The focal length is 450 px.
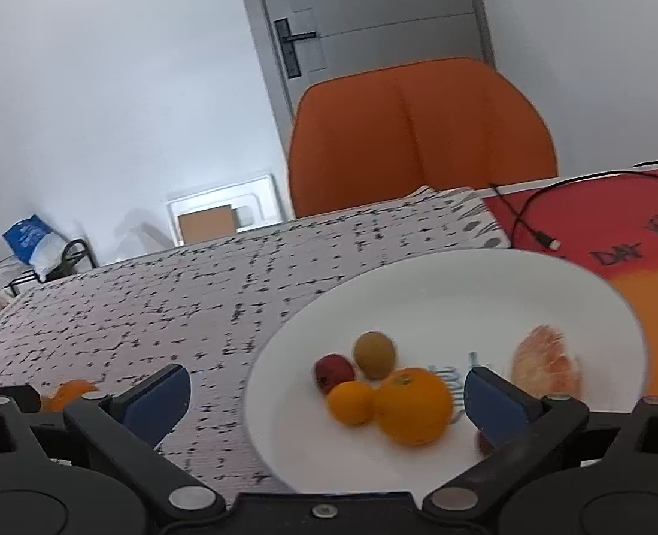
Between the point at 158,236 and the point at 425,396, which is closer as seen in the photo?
the point at 425,396

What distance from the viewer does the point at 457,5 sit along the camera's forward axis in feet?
4.75

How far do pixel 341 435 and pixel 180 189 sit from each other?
1.72 m

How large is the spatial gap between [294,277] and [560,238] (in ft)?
0.82

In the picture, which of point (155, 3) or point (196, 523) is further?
point (155, 3)

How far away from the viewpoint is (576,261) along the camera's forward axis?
0.33 m

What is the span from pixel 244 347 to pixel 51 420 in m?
0.25

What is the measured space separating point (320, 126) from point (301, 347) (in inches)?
21.48

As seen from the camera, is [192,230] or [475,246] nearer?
[475,246]

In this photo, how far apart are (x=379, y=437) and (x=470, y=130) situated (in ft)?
2.22

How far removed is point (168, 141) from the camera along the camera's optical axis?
1687 millimetres

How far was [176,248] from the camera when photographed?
0.57 metres

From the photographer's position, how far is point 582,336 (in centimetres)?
21.1

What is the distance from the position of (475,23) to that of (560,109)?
604mm

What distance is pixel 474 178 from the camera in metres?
0.77

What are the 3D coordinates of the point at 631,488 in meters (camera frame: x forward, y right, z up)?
(0.051, 0.046, -0.034)

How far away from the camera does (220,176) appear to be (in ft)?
5.74

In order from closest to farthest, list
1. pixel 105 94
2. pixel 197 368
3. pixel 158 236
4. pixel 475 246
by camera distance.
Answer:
pixel 197 368, pixel 475 246, pixel 105 94, pixel 158 236

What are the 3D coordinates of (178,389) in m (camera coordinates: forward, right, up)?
(0.117, -0.042, -0.034)

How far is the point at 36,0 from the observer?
4.537 ft

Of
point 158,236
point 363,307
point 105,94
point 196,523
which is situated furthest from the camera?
point 158,236

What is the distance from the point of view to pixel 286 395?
0.770ft

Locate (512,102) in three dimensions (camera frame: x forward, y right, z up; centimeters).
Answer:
(71.2, 32.8, 29.3)
